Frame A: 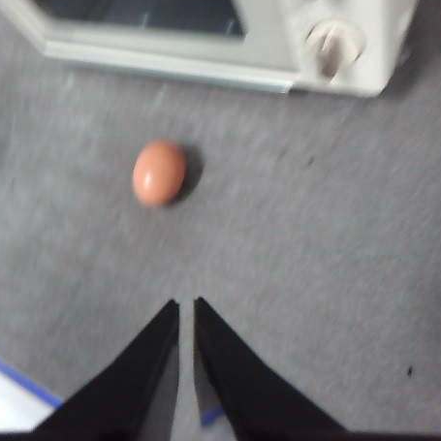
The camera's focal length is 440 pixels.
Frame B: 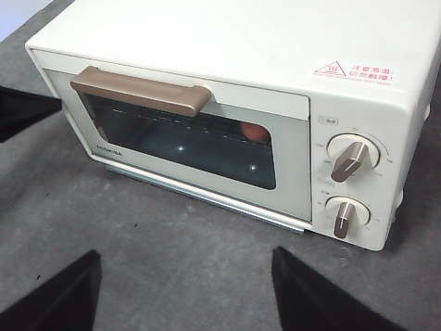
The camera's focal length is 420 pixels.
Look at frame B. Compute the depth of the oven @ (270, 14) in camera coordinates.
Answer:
35.9 centimetres
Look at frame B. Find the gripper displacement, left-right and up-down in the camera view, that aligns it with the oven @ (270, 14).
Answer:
right by 7.2 centimetres and up by 6.0 centimetres
